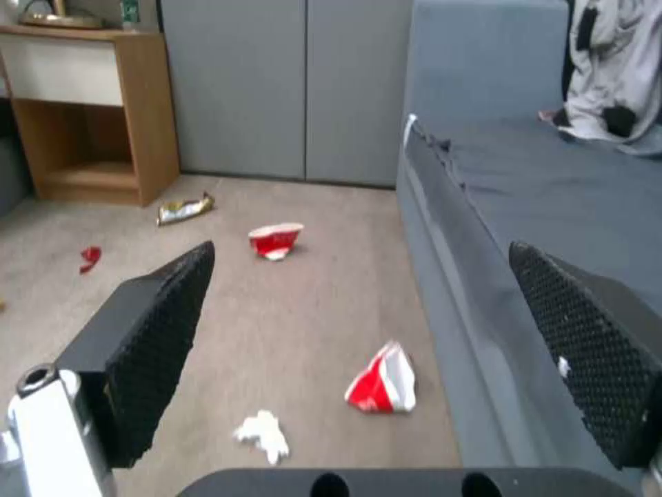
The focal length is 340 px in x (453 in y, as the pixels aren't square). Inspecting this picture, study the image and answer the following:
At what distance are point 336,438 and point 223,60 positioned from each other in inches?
46.33

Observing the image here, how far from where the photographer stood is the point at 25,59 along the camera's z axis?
3.385 ft

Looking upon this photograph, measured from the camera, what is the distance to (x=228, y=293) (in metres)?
0.87

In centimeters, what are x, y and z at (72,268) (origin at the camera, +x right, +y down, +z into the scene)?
(-71.7, 4.1, 92.3)

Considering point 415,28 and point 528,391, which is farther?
point 415,28

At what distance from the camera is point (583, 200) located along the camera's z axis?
0.56 m

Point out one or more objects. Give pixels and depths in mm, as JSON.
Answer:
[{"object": "red scrap", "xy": [89, 258], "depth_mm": 958}, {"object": "shiny wrapper", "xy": [184, 208], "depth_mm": 1188}, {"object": "sofa", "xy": [483, 228], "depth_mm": 482}, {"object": "white paper", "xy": [263, 433], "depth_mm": 560}]

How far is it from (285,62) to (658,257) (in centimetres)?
120.4

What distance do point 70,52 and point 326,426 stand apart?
1.14 m

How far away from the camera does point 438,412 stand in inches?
24.44

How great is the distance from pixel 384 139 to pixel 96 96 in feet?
3.38

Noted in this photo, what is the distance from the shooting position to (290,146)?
144.2 centimetres

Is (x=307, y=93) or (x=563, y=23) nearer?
(x=563, y=23)

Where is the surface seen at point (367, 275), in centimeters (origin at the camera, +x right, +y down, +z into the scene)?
(10.4, 5.6, 96.0)

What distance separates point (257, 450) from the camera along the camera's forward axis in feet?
1.80

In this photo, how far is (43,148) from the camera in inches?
47.58

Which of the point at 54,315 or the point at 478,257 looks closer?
the point at 478,257

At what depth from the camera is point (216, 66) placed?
4.357 ft
